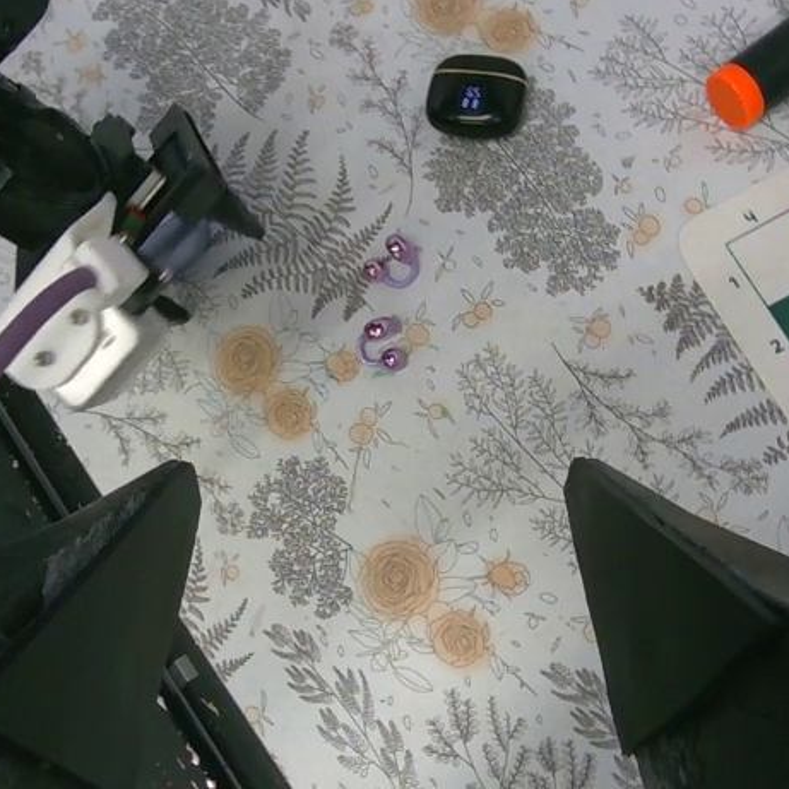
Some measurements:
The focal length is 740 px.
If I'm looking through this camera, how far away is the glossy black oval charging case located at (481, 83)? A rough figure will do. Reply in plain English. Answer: The camera is separated from the glossy black oval charging case located at (481, 83) by 39 cm.
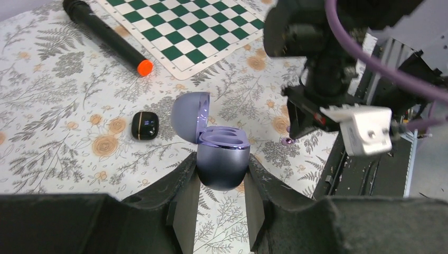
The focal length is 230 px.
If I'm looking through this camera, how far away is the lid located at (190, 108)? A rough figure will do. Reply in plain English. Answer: The camera is separated from the lid located at (190, 108) by 11 cm.
